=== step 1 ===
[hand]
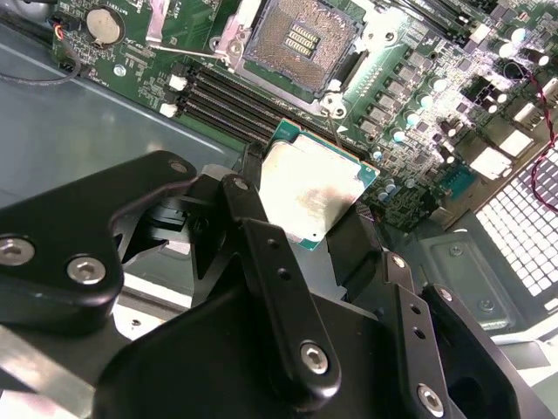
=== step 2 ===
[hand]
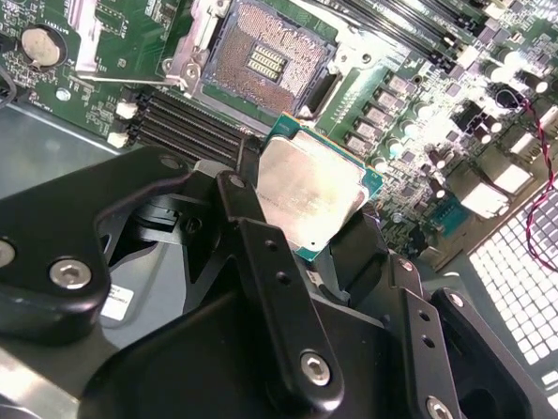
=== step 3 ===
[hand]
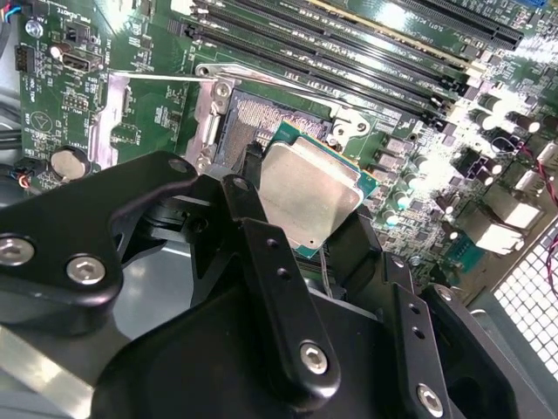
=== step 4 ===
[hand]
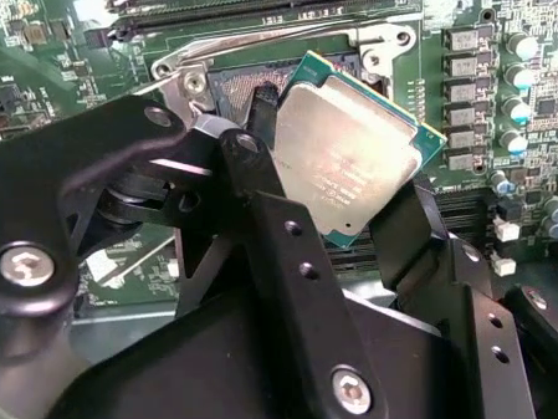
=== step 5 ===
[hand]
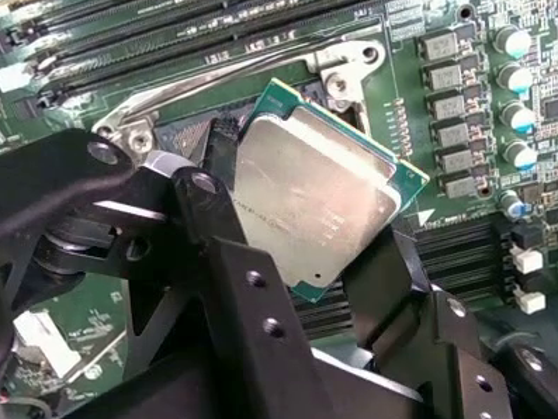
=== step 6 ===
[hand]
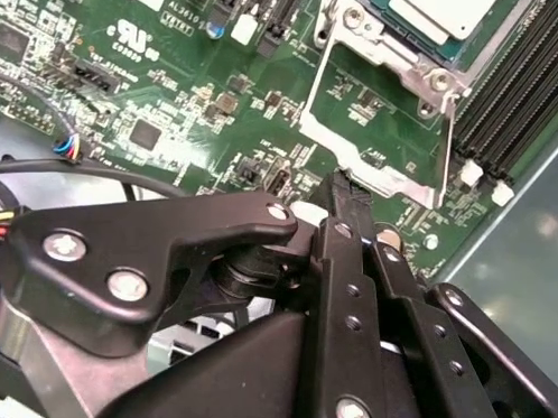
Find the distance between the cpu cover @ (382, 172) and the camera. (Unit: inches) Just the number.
8.2
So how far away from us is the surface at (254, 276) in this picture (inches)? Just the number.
4.5
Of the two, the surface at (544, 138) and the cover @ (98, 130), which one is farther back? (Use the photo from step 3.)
surface at (544, 138)
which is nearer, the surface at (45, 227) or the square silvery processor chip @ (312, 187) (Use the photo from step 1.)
surface at (45, 227)
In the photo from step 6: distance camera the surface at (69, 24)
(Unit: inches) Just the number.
6.9
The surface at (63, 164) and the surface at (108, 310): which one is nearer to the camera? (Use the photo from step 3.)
surface at (108, 310)
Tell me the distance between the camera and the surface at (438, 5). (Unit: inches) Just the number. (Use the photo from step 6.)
6.8
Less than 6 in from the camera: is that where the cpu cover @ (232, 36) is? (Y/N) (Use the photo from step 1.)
N.
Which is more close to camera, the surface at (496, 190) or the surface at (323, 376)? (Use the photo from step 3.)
surface at (323, 376)
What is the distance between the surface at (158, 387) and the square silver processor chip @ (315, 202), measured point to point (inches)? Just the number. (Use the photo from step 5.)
3.3
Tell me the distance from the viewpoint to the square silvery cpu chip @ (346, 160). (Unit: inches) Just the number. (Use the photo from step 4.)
5.6
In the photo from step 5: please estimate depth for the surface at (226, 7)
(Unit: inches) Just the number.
6.8
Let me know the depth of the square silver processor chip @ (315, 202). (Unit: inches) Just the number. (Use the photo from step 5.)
5.7
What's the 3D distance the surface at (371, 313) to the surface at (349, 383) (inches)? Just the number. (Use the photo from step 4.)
1.1
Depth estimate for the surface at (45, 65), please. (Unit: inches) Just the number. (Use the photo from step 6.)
7.1
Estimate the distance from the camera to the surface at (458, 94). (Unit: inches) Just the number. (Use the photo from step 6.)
7.5
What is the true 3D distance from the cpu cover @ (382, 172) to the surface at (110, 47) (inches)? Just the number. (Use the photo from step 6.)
5.0
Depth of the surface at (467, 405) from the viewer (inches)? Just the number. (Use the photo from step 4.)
3.0
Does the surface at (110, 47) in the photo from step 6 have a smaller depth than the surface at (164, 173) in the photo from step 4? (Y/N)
N.
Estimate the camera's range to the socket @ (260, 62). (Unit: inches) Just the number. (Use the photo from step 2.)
8.0
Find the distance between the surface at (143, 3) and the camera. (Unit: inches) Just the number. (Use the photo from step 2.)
7.5
